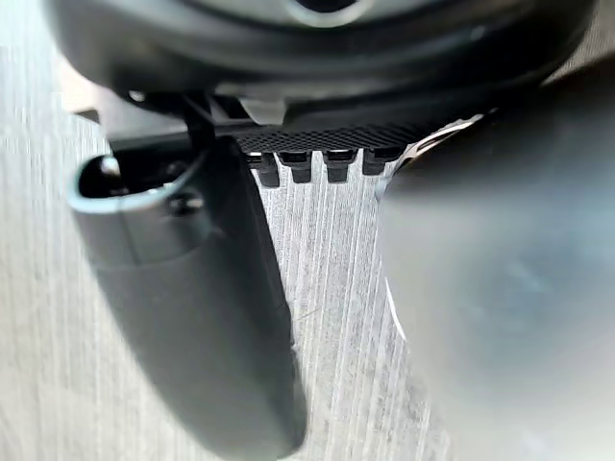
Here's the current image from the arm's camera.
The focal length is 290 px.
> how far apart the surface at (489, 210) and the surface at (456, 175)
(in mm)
15 millimetres
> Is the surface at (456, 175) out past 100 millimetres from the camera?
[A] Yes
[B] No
[B]
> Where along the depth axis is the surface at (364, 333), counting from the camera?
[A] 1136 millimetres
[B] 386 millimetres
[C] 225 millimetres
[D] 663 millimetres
[D]
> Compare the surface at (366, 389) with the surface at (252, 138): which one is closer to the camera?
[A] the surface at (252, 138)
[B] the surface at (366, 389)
[A]
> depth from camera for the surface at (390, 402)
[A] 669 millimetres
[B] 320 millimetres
[A]
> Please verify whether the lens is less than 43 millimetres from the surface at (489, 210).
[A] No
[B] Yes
[A]
